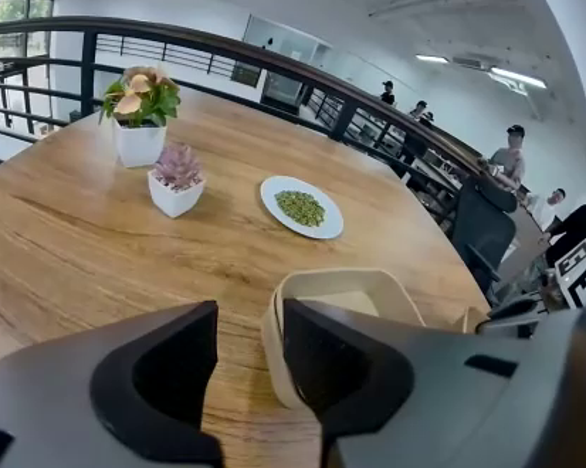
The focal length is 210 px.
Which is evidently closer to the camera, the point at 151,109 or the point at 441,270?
the point at 151,109

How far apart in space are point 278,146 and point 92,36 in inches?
41.19

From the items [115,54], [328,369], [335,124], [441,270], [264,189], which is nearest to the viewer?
[328,369]

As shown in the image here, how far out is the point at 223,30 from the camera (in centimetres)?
383.1

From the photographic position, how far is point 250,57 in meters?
0.670

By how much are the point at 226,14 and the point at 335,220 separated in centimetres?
659.6

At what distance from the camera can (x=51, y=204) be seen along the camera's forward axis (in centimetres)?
14.8

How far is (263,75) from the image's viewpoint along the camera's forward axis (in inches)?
177.36

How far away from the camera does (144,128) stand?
0.215 m

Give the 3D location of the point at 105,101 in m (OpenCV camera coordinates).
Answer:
(-0.241, -0.169, 0.176)

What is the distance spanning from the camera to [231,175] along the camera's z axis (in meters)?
0.351

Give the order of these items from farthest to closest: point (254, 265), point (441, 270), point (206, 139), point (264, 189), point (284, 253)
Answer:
point (441, 270) → point (206, 139) → point (264, 189) → point (284, 253) → point (254, 265)

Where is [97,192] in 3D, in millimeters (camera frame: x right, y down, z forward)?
(-241, -44, 193)

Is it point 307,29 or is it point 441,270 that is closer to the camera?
point 441,270

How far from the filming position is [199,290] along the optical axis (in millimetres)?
194

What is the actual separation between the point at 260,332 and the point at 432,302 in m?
0.320

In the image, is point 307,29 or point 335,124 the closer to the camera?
point 335,124

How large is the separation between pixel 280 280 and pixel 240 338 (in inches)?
3.28

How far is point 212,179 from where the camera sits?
0.317 m

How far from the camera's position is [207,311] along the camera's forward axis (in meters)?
0.087

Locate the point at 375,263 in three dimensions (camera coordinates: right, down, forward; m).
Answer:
(0.137, 0.050, 0.361)

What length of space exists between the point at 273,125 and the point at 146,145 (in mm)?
510

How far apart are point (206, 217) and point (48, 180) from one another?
225 mm
